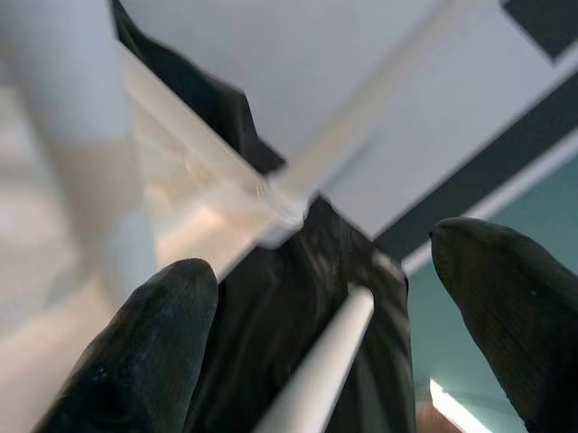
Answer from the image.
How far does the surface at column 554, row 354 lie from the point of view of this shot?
0.061 m
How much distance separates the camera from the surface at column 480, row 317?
0.078 m
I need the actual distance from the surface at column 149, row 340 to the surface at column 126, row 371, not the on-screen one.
0.006 m
